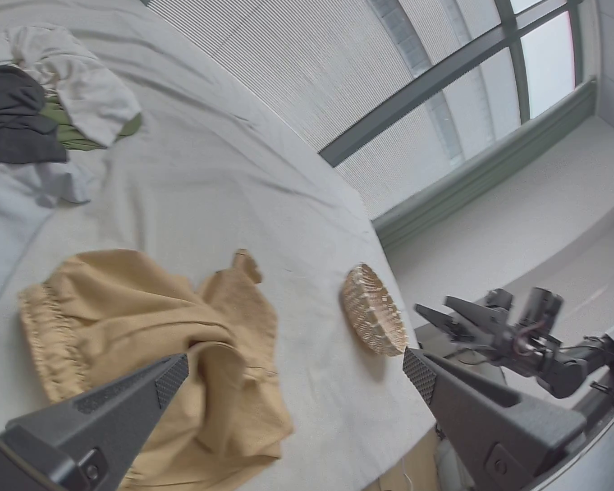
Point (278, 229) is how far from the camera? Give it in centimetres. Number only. 54.9
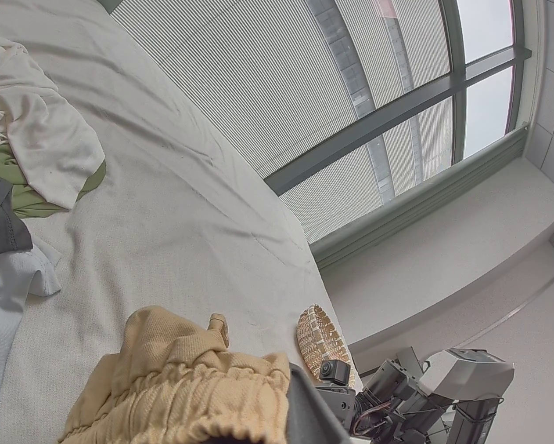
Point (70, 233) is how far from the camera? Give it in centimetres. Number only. 21.5
